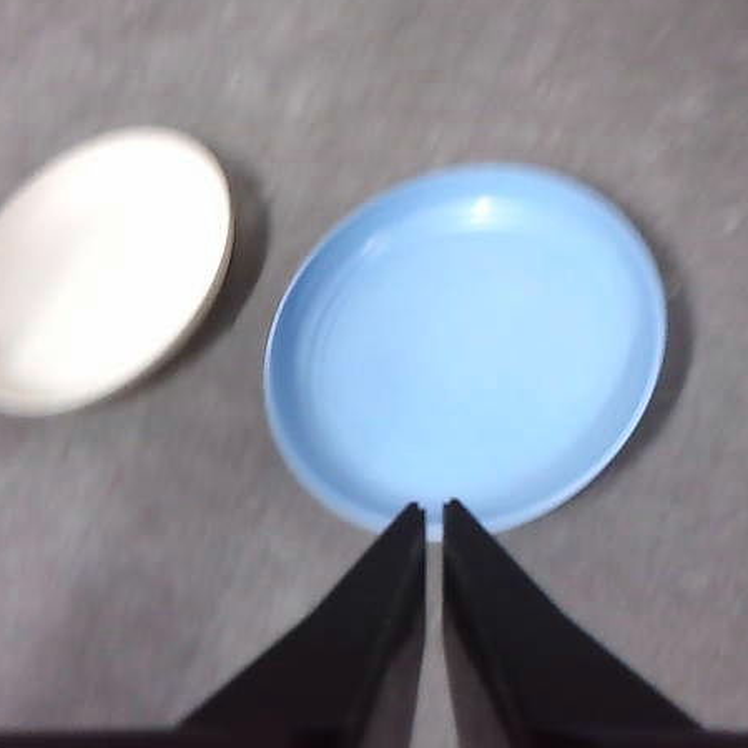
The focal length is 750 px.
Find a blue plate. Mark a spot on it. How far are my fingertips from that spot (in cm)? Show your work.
Where the fingertips would meet: pixel (436, 526), depth ≈ 12.3 cm
Blue plate: pixel (466, 343), depth ≈ 38.3 cm
Ahead = object depth − fingertip depth = 38.3 − 12.3 = 26.0 cm
Right of the fingertips ≈ 1.7 cm
Down from the fingertips ≈ -3.1 cm
Total distance = √(ahead² + right² + down²) = √(26.0² + 1.7² + (-3.1)²) = 26.2 cm
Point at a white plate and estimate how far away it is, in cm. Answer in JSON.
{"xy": [93, 265], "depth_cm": 48.9}
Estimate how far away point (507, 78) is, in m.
0.457
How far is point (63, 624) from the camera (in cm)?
38.6
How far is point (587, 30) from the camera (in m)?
0.455
